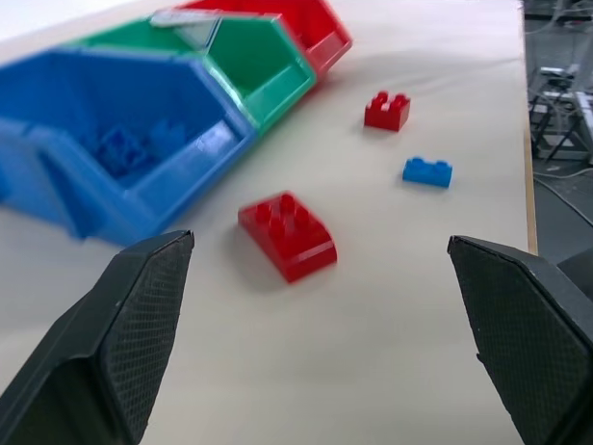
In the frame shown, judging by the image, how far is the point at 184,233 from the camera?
0.097 meters

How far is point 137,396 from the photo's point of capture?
0.066 metres

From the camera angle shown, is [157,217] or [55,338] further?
[157,217]

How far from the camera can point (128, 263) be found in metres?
0.073

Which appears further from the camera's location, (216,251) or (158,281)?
(216,251)

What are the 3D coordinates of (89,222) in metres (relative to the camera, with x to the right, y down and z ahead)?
(-0.122, 0.000, 0.219)

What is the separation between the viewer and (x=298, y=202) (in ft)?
0.729

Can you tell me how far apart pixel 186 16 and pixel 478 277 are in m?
0.391

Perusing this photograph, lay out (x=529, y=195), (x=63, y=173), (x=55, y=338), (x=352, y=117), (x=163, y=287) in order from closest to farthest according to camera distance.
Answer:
(x=55, y=338), (x=163, y=287), (x=63, y=173), (x=529, y=195), (x=352, y=117)

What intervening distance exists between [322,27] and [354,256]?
1.119 ft

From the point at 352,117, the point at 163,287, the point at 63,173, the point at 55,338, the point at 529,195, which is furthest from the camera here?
the point at 352,117

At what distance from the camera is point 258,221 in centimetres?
21.5

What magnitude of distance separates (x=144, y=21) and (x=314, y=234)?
1.022 feet

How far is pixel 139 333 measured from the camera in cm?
6.7

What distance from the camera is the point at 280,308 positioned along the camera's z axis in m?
0.185

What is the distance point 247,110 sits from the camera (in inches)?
10.75

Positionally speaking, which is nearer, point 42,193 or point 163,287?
point 163,287

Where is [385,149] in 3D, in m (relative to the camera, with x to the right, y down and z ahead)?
(0.069, -0.057, 0.296)

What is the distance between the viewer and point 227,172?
0.283 m

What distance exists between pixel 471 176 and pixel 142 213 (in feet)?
0.695

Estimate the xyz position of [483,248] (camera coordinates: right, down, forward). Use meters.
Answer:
(0.043, 0.006, 0.087)

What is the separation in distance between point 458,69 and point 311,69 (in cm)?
18.4

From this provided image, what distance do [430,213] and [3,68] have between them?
294 millimetres
